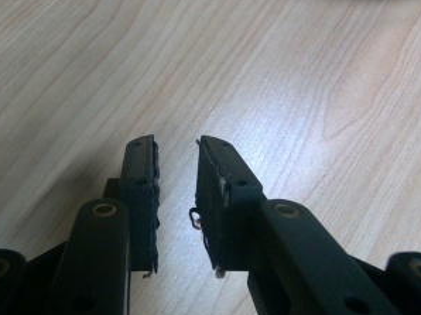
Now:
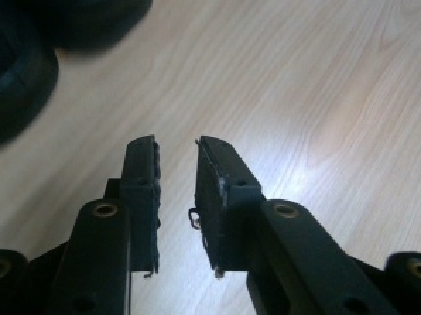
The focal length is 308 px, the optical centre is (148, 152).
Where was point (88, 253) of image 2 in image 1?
on the gripper
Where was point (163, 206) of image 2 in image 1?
hidden
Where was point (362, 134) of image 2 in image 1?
[396, 93]
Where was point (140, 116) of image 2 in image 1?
[87, 74]
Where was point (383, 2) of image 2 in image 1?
out of view
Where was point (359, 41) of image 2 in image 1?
out of view
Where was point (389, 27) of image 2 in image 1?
out of view
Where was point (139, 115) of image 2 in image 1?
[85, 72]
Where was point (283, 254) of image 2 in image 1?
on the gripper
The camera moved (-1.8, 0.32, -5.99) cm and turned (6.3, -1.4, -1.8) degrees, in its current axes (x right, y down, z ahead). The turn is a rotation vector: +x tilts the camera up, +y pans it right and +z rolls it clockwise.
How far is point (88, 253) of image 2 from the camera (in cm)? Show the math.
Match in image 1: it moves with the camera, so can't triangulate
Depth by eye: about 6.0 cm
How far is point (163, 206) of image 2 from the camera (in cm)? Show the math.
Match in image 1: hidden, so can't triangulate
Depth by eye: about 19.1 cm
